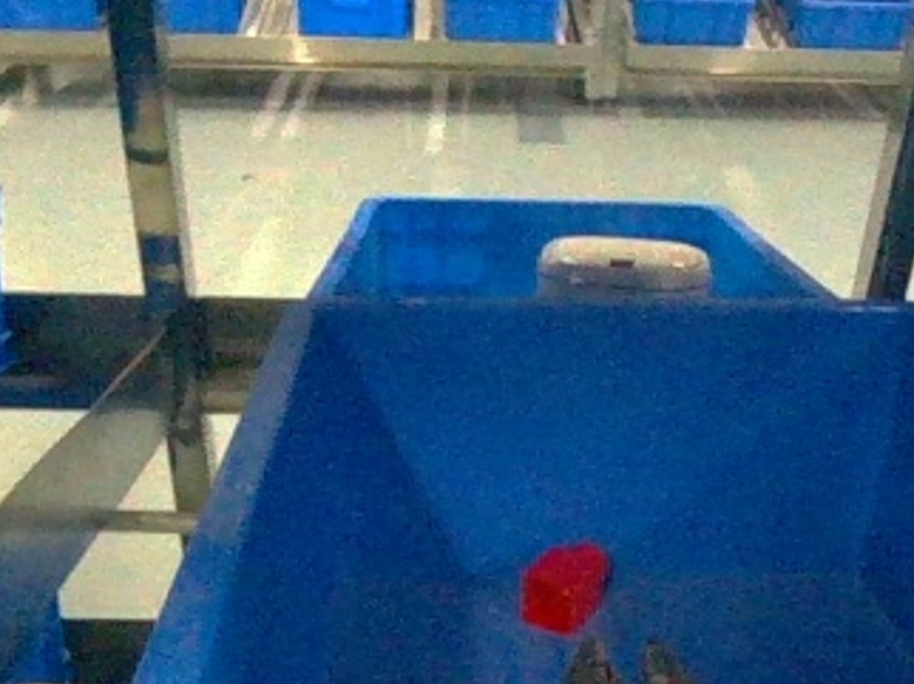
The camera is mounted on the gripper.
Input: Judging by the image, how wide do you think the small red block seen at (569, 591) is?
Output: 4.4 cm.
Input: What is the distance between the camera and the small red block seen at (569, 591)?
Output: 61.7 cm.
